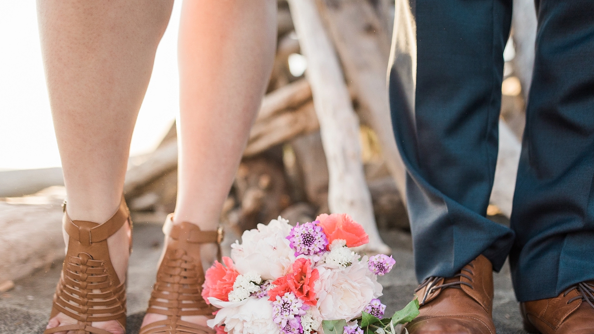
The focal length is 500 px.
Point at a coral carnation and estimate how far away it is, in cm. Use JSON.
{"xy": [342, 230], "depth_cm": 59.1}
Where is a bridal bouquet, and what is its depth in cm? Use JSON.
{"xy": [302, 300], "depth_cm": 55.6}
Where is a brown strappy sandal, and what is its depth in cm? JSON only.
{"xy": [88, 294], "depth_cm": 62.1}
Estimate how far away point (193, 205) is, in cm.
68.2
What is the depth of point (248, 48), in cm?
69.5
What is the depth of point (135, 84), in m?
0.580
